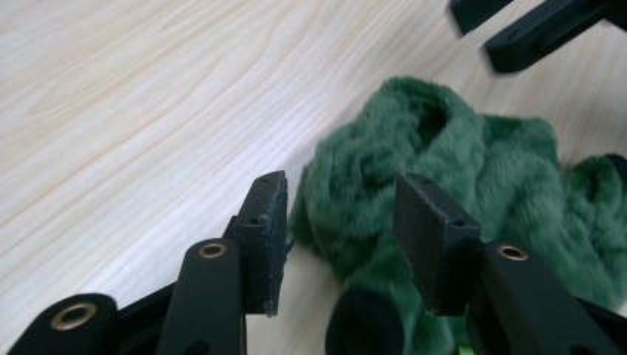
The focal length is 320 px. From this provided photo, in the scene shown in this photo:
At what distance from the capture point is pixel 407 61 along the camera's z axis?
255mm

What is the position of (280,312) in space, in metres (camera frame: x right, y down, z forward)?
(-0.017, 0.069, 0.164)

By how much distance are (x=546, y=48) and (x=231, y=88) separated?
17.6 cm

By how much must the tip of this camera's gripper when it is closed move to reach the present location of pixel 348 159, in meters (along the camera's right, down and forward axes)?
(0.007, -0.017, 0.043)

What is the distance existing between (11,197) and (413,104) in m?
0.219

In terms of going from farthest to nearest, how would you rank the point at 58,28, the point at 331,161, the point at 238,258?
the point at 58,28 → the point at 331,161 → the point at 238,258

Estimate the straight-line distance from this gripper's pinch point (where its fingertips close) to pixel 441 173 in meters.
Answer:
0.043

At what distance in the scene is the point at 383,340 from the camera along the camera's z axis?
9.2cm

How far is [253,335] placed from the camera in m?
0.158

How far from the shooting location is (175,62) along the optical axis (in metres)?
0.220

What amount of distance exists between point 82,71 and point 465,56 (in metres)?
0.286

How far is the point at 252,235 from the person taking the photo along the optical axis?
0.247 ft

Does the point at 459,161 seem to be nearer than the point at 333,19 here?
Yes

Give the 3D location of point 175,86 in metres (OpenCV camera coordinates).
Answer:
(-0.092, -0.060, 0.212)

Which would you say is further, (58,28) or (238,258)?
(58,28)

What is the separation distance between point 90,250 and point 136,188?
0.038 meters

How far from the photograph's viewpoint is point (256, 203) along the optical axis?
87 mm

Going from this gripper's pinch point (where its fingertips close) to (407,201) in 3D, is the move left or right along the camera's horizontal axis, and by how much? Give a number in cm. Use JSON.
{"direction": "right", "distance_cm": 1.8}

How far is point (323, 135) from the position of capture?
213mm

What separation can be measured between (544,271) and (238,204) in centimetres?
15.1

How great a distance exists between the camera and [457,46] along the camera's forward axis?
0.890ft

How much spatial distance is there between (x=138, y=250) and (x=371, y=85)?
18.6 centimetres

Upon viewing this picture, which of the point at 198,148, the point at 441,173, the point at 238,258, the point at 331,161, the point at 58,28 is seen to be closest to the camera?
the point at 238,258

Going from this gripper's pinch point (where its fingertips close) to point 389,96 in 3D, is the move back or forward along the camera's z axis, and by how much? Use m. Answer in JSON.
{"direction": "forward", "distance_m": 0.061}

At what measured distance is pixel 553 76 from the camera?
0.275m

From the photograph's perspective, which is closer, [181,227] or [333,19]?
[181,227]

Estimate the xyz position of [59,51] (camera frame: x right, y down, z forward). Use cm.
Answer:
(-16.7, -8.4, 21.0)
